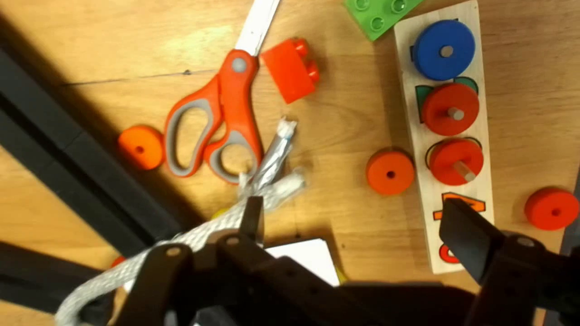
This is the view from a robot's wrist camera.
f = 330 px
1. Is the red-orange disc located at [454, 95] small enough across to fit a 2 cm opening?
No
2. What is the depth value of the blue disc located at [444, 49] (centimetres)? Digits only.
21.6
